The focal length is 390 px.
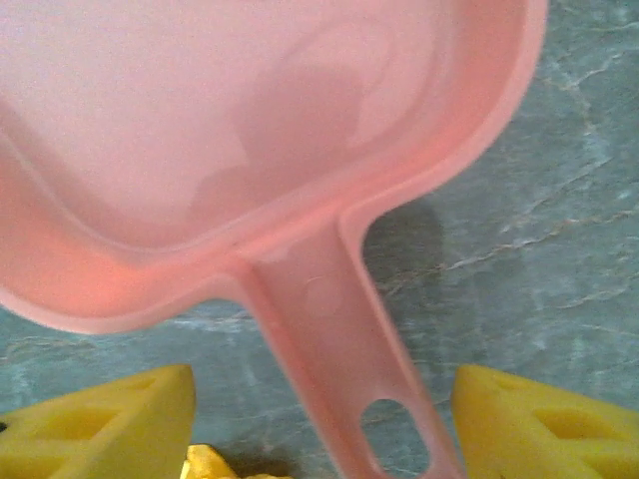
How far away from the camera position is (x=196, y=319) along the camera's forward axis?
0.124 metres

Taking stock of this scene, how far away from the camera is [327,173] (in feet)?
0.356

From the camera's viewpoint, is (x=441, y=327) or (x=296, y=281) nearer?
(x=296, y=281)

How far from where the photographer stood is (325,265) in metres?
0.090

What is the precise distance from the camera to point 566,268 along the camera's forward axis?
12.0cm

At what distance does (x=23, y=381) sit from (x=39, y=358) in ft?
0.037

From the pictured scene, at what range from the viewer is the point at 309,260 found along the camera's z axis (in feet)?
0.297

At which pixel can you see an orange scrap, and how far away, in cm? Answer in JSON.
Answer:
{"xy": [215, 464], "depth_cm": 13.5}

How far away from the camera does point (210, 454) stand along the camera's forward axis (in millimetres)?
136

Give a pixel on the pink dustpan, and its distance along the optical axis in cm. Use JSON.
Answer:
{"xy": [251, 120], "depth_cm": 10.5}

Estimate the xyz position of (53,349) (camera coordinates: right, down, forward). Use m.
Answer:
(-0.088, 0.037, 0.126)

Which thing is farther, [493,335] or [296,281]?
[493,335]

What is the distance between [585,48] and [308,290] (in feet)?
0.316

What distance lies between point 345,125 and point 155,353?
94 millimetres

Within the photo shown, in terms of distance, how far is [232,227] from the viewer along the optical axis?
0.113m

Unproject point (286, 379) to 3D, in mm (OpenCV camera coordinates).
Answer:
(-12, 48, 129)

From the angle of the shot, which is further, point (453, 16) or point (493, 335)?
point (493, 335)

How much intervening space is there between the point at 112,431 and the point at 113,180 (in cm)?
7.3

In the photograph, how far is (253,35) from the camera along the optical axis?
9.9cm
